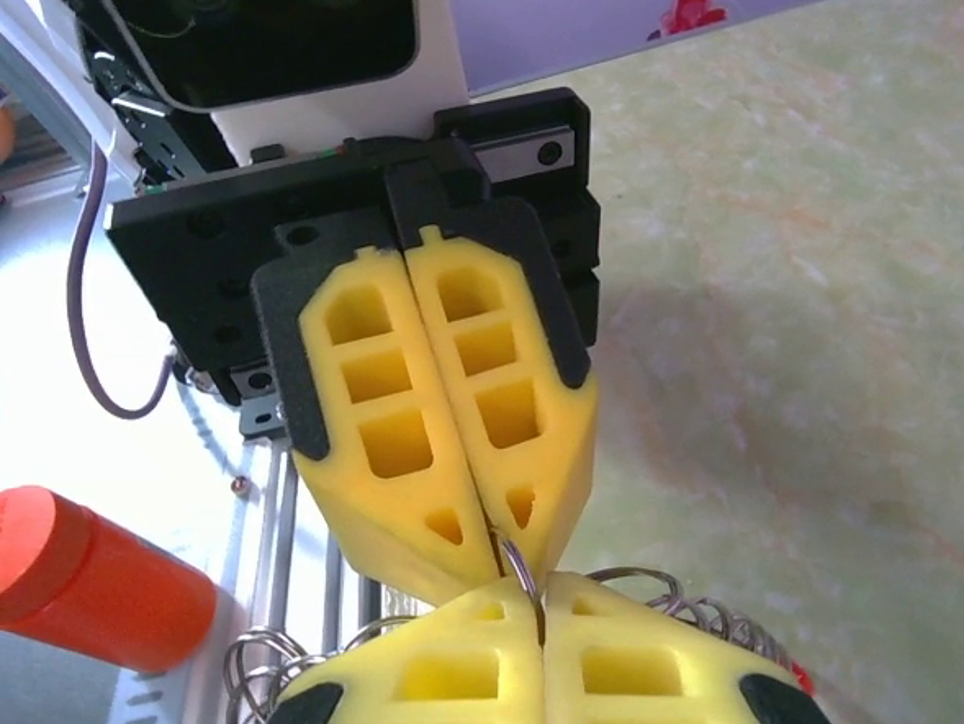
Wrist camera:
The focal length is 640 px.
how far ahead of the gripper tips is the orange-capped bottle along its axis
[inches]

4.9

For alignment with the orange-capped bottle, would you move the gripper left or right?

left

